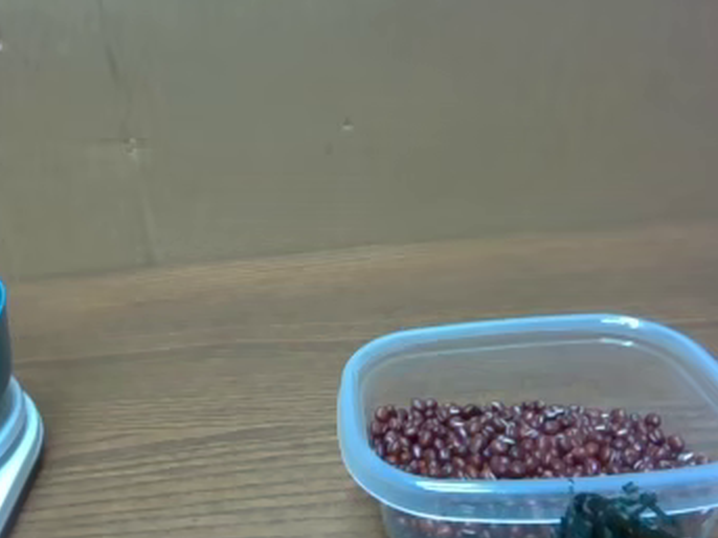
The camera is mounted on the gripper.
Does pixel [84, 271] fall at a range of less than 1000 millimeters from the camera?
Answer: yep
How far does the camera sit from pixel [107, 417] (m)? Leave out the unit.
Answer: 0.418
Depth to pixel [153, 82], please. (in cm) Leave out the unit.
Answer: 56.5
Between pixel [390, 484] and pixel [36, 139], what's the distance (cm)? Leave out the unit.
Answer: 48.2
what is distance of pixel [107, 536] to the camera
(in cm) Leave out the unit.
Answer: 32.9
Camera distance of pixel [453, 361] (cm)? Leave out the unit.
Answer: 35.2
